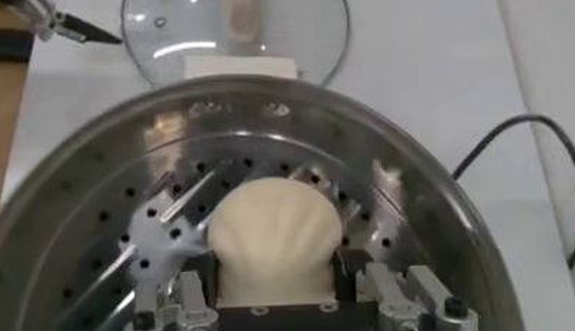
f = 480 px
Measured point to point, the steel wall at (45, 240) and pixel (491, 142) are 48.7 centimetres apart.
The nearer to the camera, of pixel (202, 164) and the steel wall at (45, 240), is the steel wall at (45, 240).
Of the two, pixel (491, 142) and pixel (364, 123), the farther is pixel (491, 142).
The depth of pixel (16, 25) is 137.3 centimetres.
